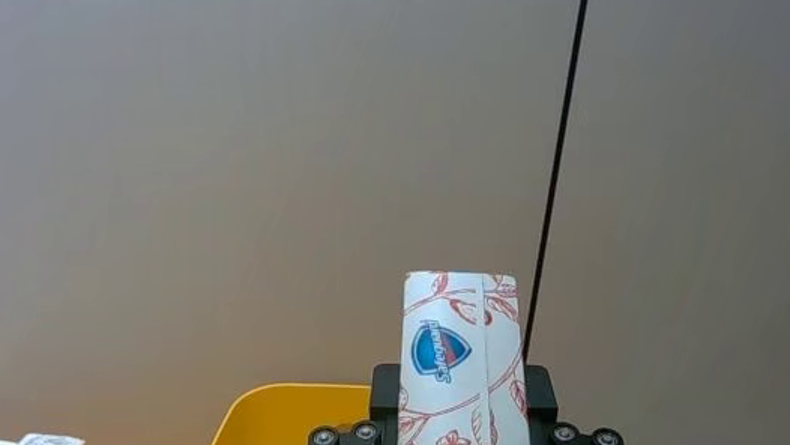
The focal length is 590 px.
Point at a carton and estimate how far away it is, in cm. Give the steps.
Location: (463, 426)
Edges: (399, 391), (525, 397)
Size in the image = sqrt((525 - 399)^2 + (397 - 391)^2) = 126 px
Real size: about 3.3 cm
Distance from the camera = focal length * real size / size in the image = 590 * 3.3 / 126 = 15.5 cm
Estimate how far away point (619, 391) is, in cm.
42.3
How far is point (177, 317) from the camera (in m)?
0.387
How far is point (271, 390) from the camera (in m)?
0.395
